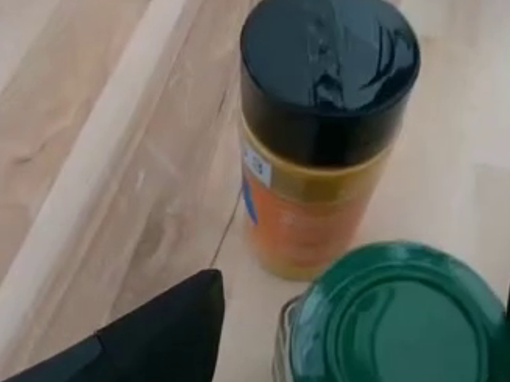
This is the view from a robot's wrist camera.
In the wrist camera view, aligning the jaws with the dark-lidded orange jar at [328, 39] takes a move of 0.9 cm left and 5.1 cm up.
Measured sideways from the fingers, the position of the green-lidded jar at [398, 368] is 0.4 cm right.
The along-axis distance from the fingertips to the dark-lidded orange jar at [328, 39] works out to 3.2 cm.
